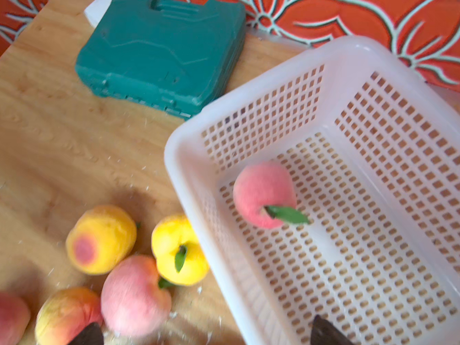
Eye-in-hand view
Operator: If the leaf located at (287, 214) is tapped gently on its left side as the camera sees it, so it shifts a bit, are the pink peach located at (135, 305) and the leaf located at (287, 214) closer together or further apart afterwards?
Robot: Further apart
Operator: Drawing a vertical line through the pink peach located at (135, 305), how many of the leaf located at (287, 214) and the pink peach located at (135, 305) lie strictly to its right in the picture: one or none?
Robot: One
